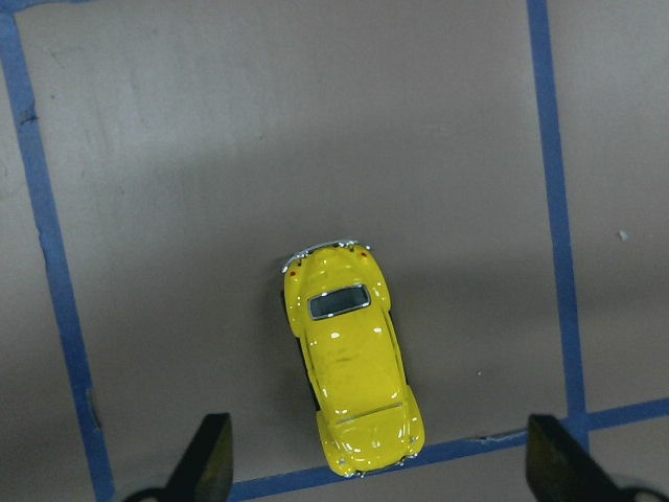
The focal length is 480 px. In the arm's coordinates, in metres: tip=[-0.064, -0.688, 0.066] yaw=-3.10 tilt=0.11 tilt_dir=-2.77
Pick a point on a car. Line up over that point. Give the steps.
Car: at (351, 356)
Spot straight below the gripper: (357, 382)
Offset right in the picture ~ -0.002 m
Offset up in the picture ~ 0.012 m
Picture right, in the arm's axes = (cos(yaw), sin(yaw)) = (cos(-3.10), sin(-3.10)) = (-0.999, -0.042)
Picture up, in the arm's axes = (-sin(yaw), cos(yaw)) = (0.042, -0.999)
Move = offset right * picture right + offset up * picture up = -0.002 * (-0.999, -0.042) + 0.012 * (0.042, -0.999) = (0.003, -0.012) m
Goal = tip + move = (-0.064, -0.688) + (0.003, -0.012) = (-0.061, -0.700) m
Length of the move = sqrt(0.003**2 + (-0.012)**2) = 0.012 m
Lined up before moving (within 0.02 m)? 0.012 < 0.02, so yes
